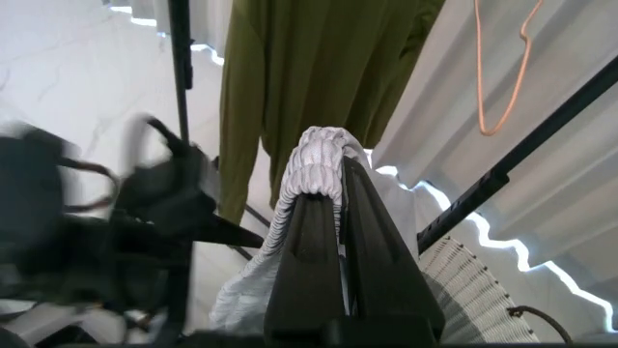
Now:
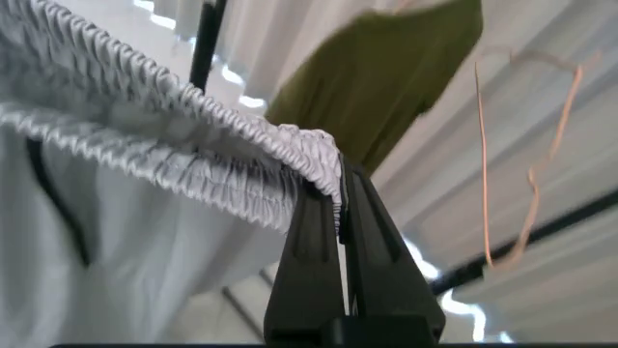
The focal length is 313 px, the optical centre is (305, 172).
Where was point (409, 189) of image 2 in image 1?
[423, 133]
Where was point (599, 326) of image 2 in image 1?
out of view
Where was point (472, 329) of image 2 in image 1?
[515, 262]
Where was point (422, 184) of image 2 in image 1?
[435, 123]
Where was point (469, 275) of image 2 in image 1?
[493, 183]
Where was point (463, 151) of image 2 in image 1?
[470, 78]
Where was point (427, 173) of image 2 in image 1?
[437, 111]
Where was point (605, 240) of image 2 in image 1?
out of view
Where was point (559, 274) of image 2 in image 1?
[598, 185]
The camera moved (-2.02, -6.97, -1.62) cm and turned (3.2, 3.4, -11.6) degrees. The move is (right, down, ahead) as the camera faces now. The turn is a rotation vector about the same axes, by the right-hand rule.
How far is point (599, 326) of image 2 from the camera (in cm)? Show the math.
Match in image 1: out of view, so can't triangulate
Estimated depth ~ 110.8 cm
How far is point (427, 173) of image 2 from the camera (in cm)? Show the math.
Match in image 1: (437, 111)
Lens distortion: small
With the camera's turn undone = (437, 111) rotated by (-3.2, -3.4, 11.6) degrees = (422, 155)
Parallax in y = 155 - 173 = -18 px
Pixels from centre = 155 - 172 = -17 px
Depth = (focal length * move down - pixels from centre * move ahead) / parallax = (313 * (-6.97) - (-17) * (-1.62)) / (-18) = (-2181.61 - 27.54) / (-18) = -2209.15 / (-18) = 122.7 cm
